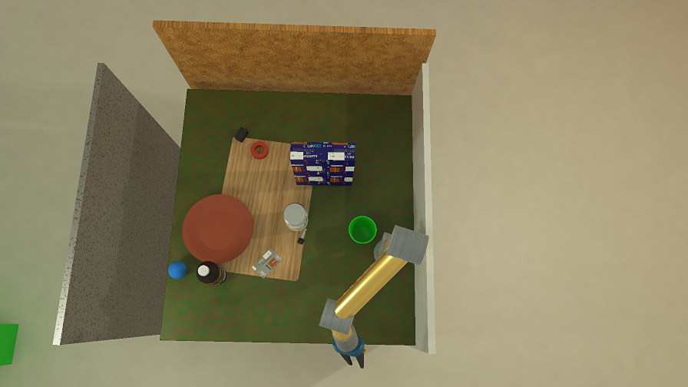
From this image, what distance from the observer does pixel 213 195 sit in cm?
161.5

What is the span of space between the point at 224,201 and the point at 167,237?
2.486ft

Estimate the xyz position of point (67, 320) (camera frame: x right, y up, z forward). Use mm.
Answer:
(-800, -368, 1412)

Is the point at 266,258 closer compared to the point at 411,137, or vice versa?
the point at 266,258

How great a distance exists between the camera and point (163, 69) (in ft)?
8.546

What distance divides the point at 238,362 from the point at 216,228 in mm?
928

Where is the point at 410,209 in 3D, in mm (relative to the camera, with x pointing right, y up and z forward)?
(224, -53, 1646)

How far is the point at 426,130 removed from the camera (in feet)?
4.900

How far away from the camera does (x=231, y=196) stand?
161.5 centimetres

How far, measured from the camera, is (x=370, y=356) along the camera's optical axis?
2271 mm

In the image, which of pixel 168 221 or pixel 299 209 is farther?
pixel 168 221

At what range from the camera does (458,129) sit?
256.1cm

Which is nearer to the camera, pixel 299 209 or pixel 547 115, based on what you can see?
pixel 299 209

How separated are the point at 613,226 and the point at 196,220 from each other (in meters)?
2.027

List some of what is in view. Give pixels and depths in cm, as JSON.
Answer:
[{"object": "bottle", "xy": [211, 273], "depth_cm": 144.1}, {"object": "plate", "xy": [217, 229], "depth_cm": 160.8}, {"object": "card", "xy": [266, 263], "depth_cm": 158.7}, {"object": "box", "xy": [322, 163], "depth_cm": 141.6}]

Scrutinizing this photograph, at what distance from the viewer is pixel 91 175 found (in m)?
1.528

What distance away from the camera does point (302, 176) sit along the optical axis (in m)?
1.550

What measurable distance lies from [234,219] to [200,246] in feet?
0.458
